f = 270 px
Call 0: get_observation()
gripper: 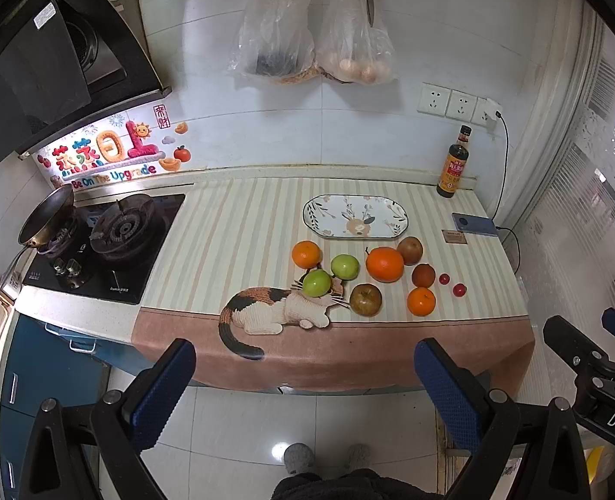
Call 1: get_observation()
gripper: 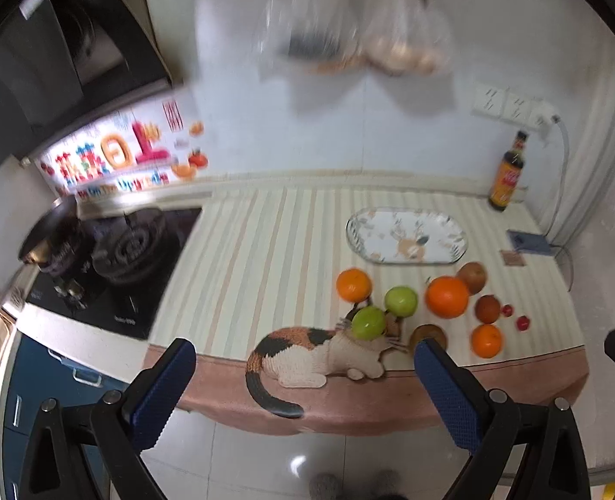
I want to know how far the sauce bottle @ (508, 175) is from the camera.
Approximately 0.521 m

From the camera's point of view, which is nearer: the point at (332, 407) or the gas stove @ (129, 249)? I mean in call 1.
The point at (332, 407)

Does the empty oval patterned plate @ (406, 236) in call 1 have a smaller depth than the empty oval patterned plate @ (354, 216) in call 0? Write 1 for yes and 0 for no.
1

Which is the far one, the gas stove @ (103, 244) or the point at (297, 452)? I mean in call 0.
The point at (297, 452)

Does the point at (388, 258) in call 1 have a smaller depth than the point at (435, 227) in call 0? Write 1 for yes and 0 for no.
1

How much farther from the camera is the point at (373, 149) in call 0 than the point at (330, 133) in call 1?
0.145 m

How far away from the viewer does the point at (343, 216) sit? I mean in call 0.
Approximately 0.689 m

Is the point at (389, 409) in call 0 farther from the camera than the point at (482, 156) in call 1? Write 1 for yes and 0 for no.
1

